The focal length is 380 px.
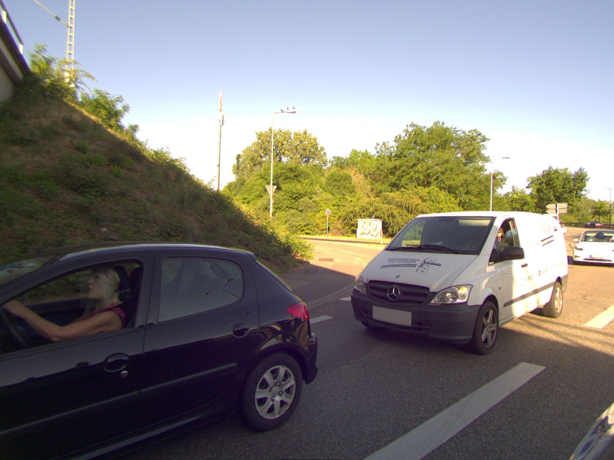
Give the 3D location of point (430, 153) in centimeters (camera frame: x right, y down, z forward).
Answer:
(1619, -956, 4951)

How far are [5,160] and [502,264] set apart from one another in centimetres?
1155

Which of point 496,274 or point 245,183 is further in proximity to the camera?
point 245,183

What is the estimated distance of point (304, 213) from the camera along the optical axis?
46.7m

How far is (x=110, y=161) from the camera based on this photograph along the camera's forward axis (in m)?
11.9

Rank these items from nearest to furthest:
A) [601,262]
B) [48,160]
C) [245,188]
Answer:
[48,160] < [601,262] < [245,188]

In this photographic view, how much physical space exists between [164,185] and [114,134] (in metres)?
3.71

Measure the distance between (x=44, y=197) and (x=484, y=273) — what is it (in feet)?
31.1

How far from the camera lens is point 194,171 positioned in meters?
16.7

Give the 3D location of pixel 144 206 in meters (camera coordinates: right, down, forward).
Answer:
(-4.42, -0.61, 10.40)

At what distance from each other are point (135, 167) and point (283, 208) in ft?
121

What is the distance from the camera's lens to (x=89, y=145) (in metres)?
12.3

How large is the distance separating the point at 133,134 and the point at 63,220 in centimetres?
878

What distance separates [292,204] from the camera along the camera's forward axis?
4910 cm

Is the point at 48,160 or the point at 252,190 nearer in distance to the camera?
the point at 48,160

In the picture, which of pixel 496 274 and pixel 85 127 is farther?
pixel 85 127

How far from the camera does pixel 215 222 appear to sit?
1129cm

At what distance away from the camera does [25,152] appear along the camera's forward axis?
10669 mm

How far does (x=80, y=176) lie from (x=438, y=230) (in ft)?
28.5

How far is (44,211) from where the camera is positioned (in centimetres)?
849

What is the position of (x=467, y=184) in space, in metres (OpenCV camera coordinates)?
(18.79, -5.17, 44.37)

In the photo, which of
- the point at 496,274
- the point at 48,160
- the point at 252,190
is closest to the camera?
the point at 496,274

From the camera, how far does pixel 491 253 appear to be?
5.02 metres
